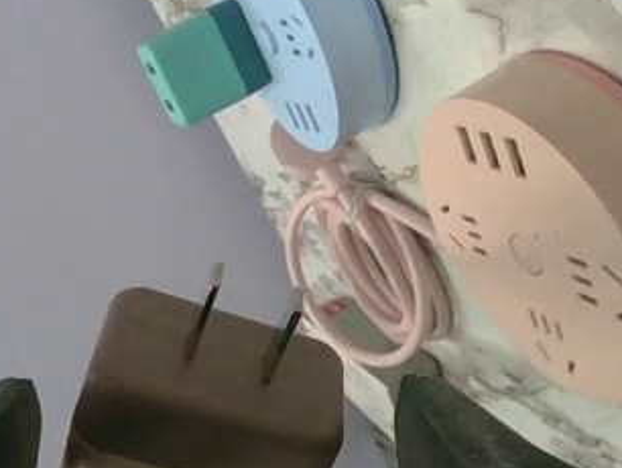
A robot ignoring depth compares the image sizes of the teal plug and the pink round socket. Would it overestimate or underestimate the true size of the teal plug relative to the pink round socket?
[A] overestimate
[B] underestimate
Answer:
[B]
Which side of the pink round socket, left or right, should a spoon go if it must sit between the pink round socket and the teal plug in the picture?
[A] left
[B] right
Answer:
[A]
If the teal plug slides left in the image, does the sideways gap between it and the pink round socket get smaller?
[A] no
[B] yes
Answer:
[A]
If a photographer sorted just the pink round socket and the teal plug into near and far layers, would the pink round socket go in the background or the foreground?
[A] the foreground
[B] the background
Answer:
[A]
